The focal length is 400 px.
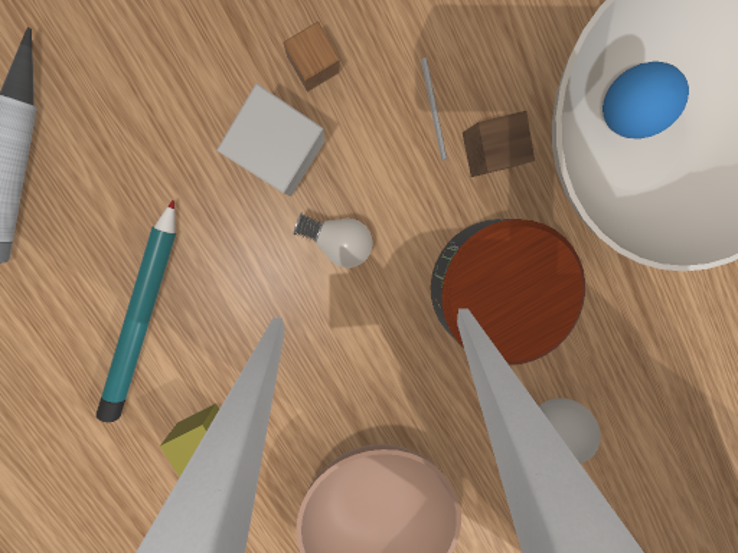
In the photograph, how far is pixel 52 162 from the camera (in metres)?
0.225

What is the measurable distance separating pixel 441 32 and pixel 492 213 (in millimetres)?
111

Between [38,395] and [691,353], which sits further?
[691,353]

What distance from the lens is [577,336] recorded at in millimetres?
270

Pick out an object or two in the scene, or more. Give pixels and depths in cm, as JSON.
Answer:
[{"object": "bulb", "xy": [338, 239], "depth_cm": 21.9}, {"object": "can", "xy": [510, 285], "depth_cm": 22.4}, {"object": "block", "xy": [499, 144], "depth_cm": 21.9}, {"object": "marker", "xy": [137, 317], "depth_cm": 23.0}]

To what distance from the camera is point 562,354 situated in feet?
0.889

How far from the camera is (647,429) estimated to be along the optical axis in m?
0.285

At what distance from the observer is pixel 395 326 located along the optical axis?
10.14 inches

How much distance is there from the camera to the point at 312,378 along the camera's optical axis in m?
0.257

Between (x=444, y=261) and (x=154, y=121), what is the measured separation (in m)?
0.184

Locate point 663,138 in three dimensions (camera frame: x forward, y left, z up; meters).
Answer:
(0.251, -0.185, 0.086)

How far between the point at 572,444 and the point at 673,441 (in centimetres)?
11.3

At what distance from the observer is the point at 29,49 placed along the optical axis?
208mm

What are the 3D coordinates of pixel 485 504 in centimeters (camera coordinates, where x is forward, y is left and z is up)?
(28.2, -8.2, -16.1)

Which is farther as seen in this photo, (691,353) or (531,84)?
(691,353)

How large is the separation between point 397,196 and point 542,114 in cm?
10.3

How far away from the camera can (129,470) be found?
0.255m

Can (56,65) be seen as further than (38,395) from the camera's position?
No
